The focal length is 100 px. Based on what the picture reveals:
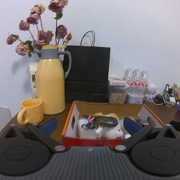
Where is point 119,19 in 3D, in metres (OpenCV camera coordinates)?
(0.202, -0.482, 0.570)

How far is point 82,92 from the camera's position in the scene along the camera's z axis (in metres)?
0.586

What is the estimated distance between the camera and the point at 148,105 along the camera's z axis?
614mm

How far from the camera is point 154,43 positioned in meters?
0.618

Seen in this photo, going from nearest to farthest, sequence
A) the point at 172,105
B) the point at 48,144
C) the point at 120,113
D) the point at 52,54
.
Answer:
the point at 48,144
the point at 52,54
the point at 120,113
the point at 172,105

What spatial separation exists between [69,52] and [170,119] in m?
0.629

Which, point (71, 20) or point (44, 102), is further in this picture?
point (71, 20)

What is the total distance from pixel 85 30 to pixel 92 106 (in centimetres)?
47.8

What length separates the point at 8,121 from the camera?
2.429 ft

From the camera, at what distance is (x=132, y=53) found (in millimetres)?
642

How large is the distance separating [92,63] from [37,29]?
1.542 feet

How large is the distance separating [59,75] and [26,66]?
1.283 feet

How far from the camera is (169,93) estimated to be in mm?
676

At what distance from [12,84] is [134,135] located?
88.1 centimetres

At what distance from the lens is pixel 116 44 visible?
2.046 feet

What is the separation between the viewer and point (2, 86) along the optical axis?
2.143 ft

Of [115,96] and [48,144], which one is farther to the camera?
[115,96]

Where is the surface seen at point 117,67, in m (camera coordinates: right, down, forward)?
(0.185, -0.150, 0.669)

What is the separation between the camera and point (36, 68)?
1.557 ft

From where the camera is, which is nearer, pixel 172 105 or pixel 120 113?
pixel 120 113

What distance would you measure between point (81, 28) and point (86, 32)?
43mm

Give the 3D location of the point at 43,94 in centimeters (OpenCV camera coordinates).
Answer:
(-20.3, 1.9, 41.9)

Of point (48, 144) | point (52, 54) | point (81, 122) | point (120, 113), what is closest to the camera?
point (48, 144)
